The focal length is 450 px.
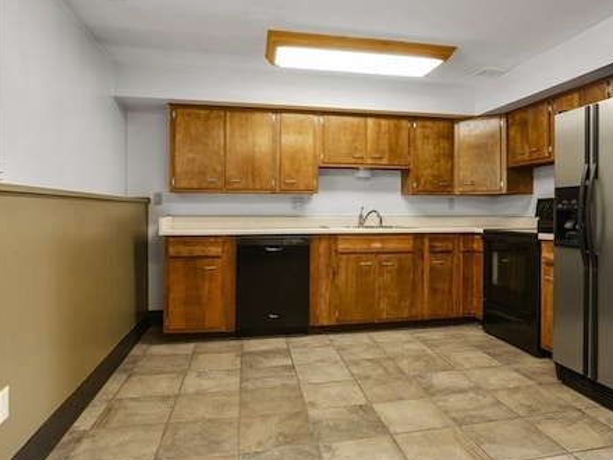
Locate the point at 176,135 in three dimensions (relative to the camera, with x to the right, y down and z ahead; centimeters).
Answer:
(-121, -89, 437)

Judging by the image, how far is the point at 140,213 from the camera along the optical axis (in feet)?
14.1

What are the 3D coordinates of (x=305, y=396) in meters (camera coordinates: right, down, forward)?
(0.01, 1.02, 2.86)

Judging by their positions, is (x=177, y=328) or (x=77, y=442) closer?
(x=77, y=442)

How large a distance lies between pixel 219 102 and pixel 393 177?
2016mm

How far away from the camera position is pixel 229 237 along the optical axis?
13.5 ft

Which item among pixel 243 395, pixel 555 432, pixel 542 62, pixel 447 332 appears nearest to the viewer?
pixel 555 432

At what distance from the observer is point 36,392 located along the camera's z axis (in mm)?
2156

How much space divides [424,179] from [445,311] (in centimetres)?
139

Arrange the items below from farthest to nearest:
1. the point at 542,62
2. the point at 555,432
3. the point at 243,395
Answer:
the point at 542,62 > the point at 243,395 > the point at 555,432

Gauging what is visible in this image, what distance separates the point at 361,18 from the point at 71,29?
6.43 feet

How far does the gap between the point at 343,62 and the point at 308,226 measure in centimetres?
184

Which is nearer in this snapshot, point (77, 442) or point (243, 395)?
point (77, 442)

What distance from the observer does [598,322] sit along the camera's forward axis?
8.34 ft

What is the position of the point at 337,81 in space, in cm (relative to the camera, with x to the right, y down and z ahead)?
(32, -146, 438)

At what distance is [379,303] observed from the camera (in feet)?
14.3

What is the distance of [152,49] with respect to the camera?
151 inches

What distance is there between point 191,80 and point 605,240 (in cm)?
354

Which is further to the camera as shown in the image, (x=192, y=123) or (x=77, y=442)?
(x=192, y=123)

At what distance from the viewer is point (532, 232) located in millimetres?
3609

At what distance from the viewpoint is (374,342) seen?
4.00 metres

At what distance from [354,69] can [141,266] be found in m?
2.63

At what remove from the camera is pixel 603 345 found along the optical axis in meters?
2.51
